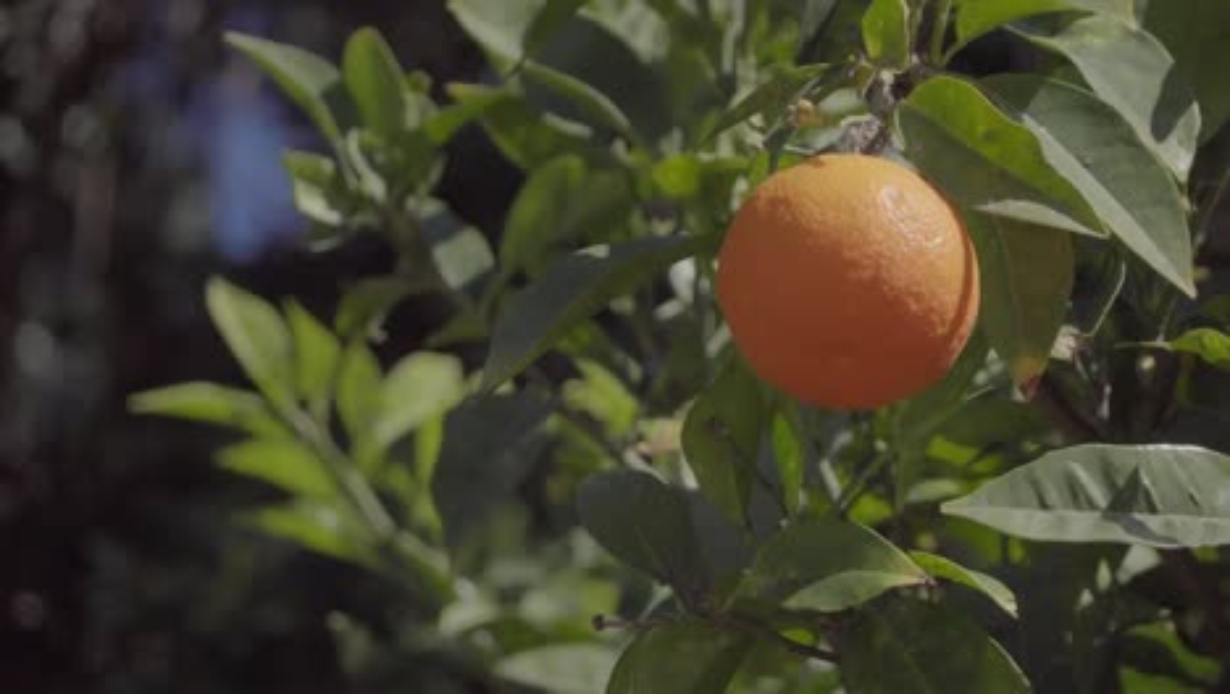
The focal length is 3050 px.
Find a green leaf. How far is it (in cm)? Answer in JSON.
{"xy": [574, 298], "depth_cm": 91.4}
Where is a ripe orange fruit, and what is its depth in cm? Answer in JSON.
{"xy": [847, 282], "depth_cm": 82.6}
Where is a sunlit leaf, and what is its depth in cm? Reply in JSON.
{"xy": [1105, 169], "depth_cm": 85.0}
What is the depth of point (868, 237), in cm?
82.5
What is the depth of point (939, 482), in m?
1.087
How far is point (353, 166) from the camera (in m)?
1.115
